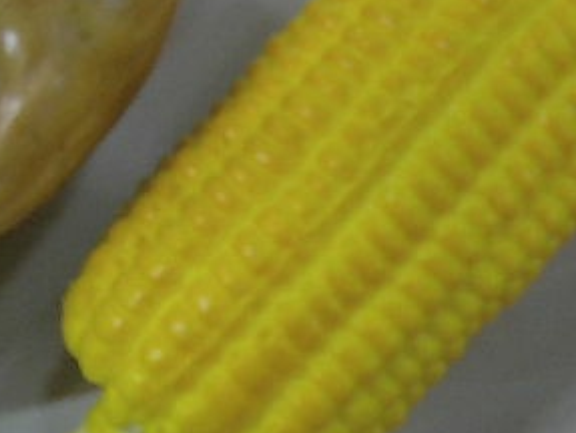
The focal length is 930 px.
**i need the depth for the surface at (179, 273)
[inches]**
5.1 in from the camera.

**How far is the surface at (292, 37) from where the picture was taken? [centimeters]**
Looks like 14.2 cm.

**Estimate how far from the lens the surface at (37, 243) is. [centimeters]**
Roughly 15.4 cm from the viewpoint.

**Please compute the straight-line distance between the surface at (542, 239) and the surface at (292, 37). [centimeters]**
About 4.7 cm apart.

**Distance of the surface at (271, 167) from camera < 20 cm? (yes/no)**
yes

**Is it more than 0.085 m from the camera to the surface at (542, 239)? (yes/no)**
yes

